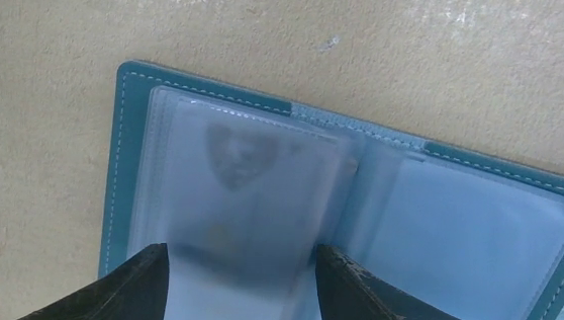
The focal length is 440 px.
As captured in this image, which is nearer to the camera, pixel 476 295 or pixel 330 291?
pixel 330 291

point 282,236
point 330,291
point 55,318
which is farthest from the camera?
point 282,236

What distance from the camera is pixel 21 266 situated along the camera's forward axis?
181mm

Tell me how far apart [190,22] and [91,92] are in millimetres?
45

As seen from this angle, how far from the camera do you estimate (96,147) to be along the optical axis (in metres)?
0.158

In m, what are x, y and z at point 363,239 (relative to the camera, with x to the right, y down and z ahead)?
(0.027, 0.027, 0.150)

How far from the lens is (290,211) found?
14.4cm

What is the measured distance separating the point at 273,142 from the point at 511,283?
90 mm

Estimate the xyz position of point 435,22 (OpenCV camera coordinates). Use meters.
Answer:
(0.044, -0.039, 0.132)

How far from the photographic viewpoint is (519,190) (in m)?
0.137

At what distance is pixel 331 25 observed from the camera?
13.6 centimetres

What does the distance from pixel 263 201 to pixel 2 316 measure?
0.480ft

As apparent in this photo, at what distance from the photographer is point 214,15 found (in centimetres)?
13.9

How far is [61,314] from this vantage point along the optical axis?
8.0cm

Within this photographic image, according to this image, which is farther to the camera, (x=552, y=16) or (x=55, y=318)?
(x=552, y=16)

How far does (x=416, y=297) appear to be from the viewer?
152mm

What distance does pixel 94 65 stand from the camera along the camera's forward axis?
0.489ft

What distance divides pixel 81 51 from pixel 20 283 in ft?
0.360

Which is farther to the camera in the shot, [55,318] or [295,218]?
[295,218]

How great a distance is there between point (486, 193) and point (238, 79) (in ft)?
0.280

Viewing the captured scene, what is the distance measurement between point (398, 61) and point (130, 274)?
0.321ft

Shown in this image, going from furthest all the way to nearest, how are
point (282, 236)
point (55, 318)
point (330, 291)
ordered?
point (282, 236)
point (330, 291)
point (55, 318)

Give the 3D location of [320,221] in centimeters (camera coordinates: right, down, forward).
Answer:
(1.2, 2.0, 14.5)
